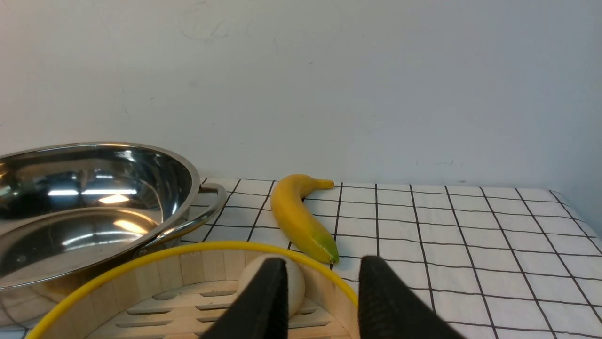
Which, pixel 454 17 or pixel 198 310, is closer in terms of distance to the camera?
pixel 198 310

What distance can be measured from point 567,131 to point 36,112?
71.2 cm

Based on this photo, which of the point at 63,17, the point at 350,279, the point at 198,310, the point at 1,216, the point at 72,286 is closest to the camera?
the point at 72,286

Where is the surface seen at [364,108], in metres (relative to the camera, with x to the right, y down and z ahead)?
(0.072, -0.090, 0.563)

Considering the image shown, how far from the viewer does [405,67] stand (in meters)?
0.54

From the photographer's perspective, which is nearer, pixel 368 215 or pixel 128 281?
pixel 128 281

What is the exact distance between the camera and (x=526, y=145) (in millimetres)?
569

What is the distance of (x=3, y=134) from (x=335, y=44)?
0.48 meters

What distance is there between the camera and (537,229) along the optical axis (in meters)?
0.49

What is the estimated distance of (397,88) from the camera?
54.9 cm

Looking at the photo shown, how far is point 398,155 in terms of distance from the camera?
58.8 centimetres

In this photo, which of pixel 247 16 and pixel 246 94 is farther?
pixel 246 94

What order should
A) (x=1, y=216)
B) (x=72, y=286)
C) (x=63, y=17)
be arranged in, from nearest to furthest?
(x=72, y=286) < (x=1, y=216) < (x=63, y=17)

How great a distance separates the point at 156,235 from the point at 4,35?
15.76 inches

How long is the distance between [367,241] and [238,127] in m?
0.24

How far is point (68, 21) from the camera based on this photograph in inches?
21.15

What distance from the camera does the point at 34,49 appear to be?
55.3 cm

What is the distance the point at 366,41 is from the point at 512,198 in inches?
10.96

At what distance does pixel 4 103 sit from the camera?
23.11 inches

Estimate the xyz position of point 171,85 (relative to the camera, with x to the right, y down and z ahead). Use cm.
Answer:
(-18.3, -12.1, 56.6)

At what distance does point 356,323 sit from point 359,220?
0.21 meters

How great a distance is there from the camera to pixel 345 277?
0.41 m

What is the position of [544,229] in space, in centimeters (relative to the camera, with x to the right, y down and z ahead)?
(27.1, 6.0, 49.5)
